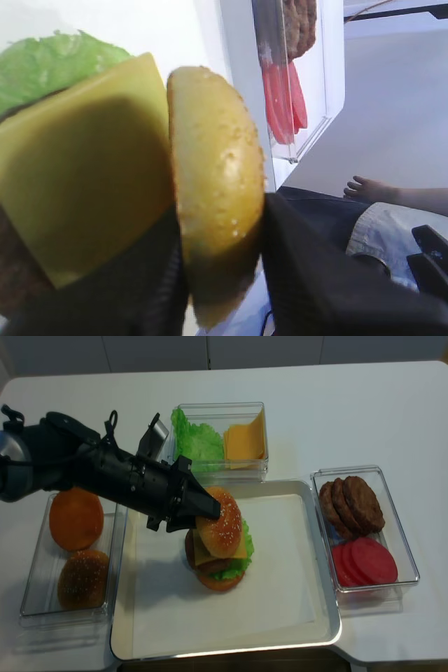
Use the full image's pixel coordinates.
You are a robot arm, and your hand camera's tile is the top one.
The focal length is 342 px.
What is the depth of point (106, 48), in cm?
16.0
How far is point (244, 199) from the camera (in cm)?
9.4
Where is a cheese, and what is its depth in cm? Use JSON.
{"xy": [77, 161], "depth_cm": 12.0}
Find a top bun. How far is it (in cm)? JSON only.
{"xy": [213, 182], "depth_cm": 8.9}
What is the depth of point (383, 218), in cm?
58.5
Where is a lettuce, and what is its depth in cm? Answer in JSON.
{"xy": [56, 63], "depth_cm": 13.7}
